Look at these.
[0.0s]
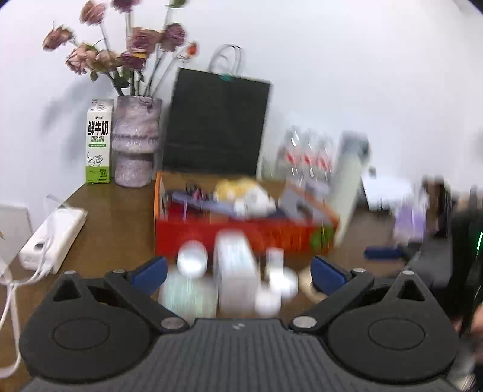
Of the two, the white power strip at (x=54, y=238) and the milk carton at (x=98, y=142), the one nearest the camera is the white power strip.
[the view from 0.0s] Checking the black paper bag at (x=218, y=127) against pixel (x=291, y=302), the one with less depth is pixel (x=291, y=302).
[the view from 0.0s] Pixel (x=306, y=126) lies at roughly 27.6 in from the camera.
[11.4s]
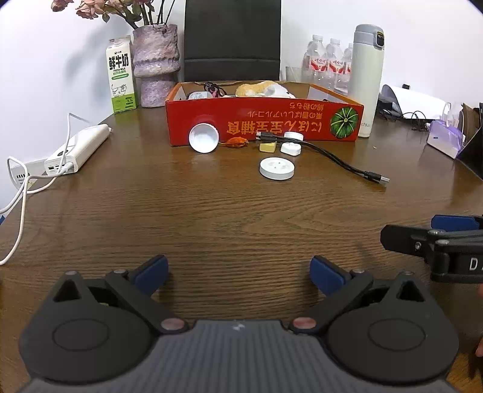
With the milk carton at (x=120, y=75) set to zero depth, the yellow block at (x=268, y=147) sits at -7.4 in.
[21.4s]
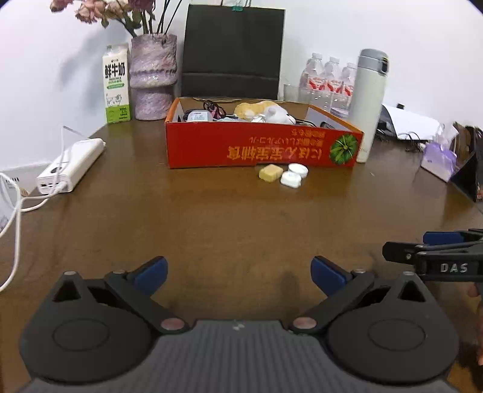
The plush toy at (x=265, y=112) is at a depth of 16.3 in.
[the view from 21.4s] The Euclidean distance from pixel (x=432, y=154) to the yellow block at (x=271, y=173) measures 18.8 in.
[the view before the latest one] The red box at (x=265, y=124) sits 12.6 in from the camera.
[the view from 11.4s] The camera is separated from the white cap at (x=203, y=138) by 11.6 in.
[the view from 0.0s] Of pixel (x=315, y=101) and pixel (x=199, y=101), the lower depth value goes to pixel (x=199, y=101).
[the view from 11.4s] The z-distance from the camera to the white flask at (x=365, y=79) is 12.5 in.
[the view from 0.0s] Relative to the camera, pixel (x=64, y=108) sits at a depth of 19.7 in.
